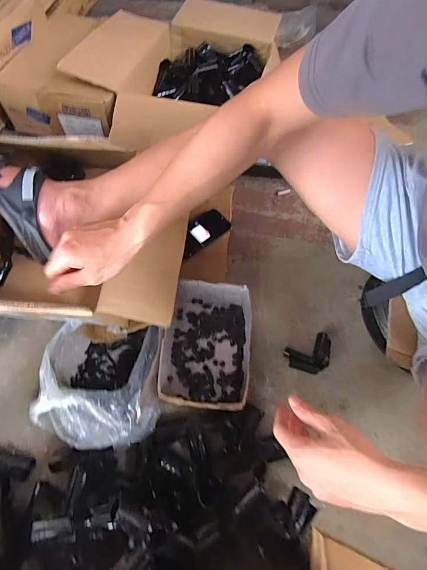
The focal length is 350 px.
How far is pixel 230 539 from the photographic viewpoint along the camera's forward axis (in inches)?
21.00

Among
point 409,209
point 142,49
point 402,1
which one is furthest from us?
point 142,49

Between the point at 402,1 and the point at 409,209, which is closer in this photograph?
the point at 402,1

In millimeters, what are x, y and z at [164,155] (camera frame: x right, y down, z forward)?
(-80, -210, 526)

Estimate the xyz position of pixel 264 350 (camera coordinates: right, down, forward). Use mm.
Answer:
(96, 119, 705)

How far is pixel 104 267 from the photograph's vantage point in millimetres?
432

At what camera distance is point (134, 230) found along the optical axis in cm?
42.5

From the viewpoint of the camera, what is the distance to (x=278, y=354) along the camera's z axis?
705 mm

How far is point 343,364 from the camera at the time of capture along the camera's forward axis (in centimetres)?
70.1

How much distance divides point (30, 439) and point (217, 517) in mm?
345

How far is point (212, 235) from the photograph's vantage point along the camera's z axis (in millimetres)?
782

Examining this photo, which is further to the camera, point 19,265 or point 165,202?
point 19,265

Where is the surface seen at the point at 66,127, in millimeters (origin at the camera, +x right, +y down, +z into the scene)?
(-336, -359, 721)

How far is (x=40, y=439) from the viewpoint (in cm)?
63.8

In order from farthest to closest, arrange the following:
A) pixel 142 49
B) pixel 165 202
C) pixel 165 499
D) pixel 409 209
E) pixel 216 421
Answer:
pixel 142 49
pixel 216 421
pixel 165 499
pixel 409 209
pixel 165 202

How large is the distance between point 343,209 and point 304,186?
0.072 metres

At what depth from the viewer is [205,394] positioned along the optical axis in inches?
26.36

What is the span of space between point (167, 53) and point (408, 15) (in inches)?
30.42

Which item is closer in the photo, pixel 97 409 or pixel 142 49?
pixel 97 409

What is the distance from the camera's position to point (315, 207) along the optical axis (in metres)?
0.580

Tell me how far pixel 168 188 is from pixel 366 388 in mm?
525

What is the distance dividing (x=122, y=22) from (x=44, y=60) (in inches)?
8.69

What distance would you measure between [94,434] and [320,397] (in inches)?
15.41
